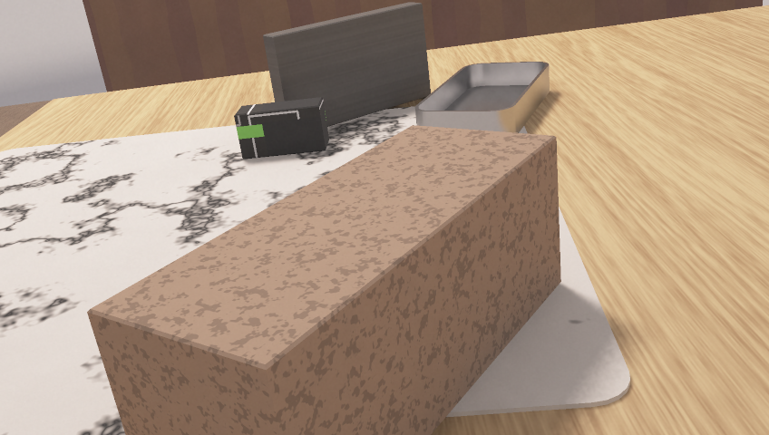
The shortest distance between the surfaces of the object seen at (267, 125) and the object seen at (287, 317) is 0.194 m.
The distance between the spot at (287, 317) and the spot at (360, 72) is 0.423 m.
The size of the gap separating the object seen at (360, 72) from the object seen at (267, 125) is 0.016 m.
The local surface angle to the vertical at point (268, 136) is 0 deg.
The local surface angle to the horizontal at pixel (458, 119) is 90 deg.
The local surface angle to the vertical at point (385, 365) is 0 deg.
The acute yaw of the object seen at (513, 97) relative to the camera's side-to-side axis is 67 deg.
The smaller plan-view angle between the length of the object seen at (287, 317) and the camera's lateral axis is 56 deg.
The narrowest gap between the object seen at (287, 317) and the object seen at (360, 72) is 0.243 m.
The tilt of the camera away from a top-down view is 67 deg.
